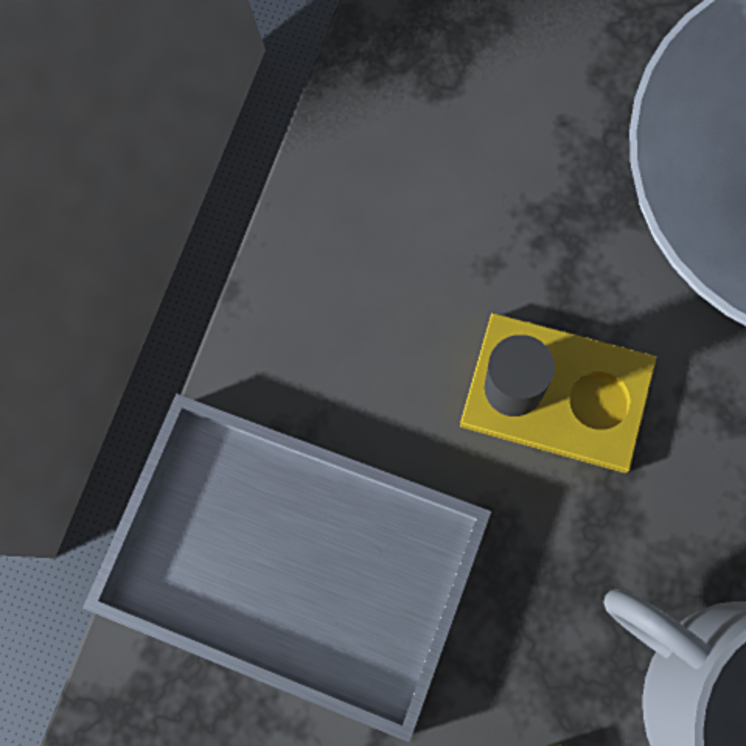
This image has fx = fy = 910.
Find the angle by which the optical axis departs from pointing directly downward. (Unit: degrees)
14
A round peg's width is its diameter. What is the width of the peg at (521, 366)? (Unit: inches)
1.1
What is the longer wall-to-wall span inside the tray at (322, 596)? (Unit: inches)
5.5
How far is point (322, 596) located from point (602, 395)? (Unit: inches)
6.1
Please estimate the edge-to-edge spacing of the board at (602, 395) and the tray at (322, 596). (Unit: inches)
1.3
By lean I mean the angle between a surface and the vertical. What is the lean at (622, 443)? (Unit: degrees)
90
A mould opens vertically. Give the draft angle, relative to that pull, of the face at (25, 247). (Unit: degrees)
0
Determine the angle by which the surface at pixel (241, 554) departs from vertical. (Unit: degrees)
90
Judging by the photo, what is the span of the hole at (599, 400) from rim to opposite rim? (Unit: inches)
1.1
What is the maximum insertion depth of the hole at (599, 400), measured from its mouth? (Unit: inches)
0.3
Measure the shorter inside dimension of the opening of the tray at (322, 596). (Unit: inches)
3.6
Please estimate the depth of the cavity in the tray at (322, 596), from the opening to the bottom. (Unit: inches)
0.6
